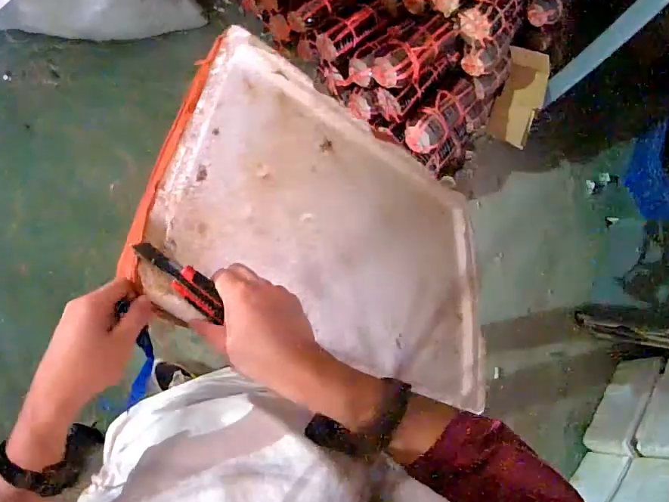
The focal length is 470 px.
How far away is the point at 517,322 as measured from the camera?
2.202 meters

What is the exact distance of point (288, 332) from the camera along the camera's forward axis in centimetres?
40.9

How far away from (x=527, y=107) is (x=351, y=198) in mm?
1628

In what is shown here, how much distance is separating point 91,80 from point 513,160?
6.192ft

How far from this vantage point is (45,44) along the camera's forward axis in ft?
4.734

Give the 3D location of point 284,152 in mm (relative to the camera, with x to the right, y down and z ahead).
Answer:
(-69, -138, 644)

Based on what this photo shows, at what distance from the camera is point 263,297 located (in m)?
0.404

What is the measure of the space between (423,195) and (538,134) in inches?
60.56

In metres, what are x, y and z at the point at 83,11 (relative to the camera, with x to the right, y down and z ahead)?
(-0.858, -0.851, 1.310)

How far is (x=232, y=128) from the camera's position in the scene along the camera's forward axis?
0.592 metres

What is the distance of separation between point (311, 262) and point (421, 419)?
0.264 metres

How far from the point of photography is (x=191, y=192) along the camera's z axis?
0.512 m

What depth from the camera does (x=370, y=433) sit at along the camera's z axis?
1.348 feet

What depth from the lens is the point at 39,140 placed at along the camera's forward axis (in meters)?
1.420

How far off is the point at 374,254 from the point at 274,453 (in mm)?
366

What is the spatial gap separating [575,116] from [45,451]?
7.873 feet

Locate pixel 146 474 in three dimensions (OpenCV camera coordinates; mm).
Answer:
(-161, 225, 389)

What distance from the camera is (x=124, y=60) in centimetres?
158.4
